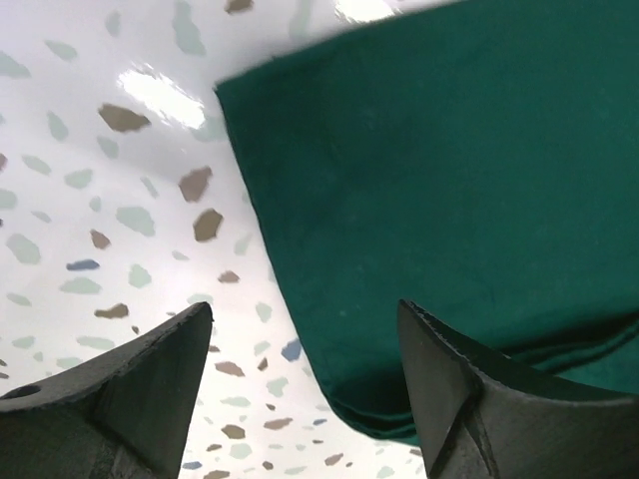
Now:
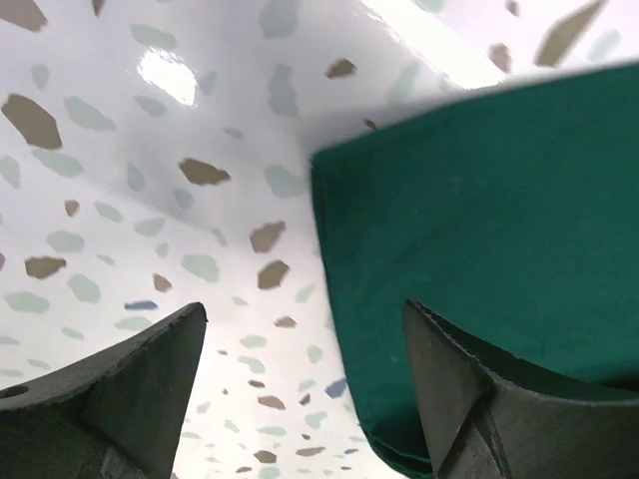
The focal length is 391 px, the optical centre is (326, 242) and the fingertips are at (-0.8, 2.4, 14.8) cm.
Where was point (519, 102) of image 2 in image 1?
[416, 28]
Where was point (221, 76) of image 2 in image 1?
[125, 15]
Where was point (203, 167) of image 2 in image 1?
[122, 112]
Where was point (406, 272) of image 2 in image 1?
[336, 215]
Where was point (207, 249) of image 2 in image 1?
[139, 201]
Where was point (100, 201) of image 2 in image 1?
[27, 153]
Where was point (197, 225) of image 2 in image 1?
[126, 175]
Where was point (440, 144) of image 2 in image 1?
[346, 74]
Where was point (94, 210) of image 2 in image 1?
[22, 163]
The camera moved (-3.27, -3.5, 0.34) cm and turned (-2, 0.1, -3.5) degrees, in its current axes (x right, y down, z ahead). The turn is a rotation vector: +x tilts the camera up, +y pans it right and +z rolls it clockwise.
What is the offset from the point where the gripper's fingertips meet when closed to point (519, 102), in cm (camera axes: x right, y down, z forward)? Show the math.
Same point in image 1: (416, 28)
Lens distortion: small
With the camera's turn undone = (416, 28) rotated by (2, -0.1, 3.5) degrees = (431, 16)
Parallax in x = 431 - 519 = -88 px
Pixels from centre = 431 - 326 = 105 px
Depth = (focal length × move right - pixels from centre × move ahead) / parallax = (391 × (-3.27) - 105 × 0.34) / (-88) = (-1278.57 - 35.7) / (-88) = -1314.27 / (-88) = 14.9 cm
Right of the camera ≈ 7.5 cm
Down from the camera ≈ -5.5 cm
Offset = (right, down, depth) - fingertips = (7.5, -5.5, 14.9) - (-0.8, 2.4, 14.8) = (8.3, -7.9, 0.1) cm
Between the fingers? no
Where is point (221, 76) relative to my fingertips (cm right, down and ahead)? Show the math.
Same point in image 1: (125, 15)
Lens distortion: small
With the camera's turn undone = (125, 15) rotated by (2, -0.1, 3.5) degrees = (135, -16)
Parallax in y = -16 - 76 = -92 px
Pixels from centre = -16 - 242 = -258 px
Depth = (focal length × move down - pixels from centre × move ahead) / parallax = (391 × (-3.5) - (-258) × 0.34) / (-92) = (-1368.5 - (-87.72)) / (-92) = -1280.78 / (-92) = 13.9 cm
Right of the camera = (x - centre x) × depth / focal length = (221 - 326) × 13.9 / 391 = -3.7 cm
Down from the camera = (y - centre y) × depth / focal length = (76 - 242) × 13.9 / 391 = -5.9 cm
Offset = (right, down, depth) - fingertips = (-3.7, -5.9, 13.9) - (-0.8, 2.4, 14.8) = (-2.9, -8.3, -0.9) cm
Between the fingers? no
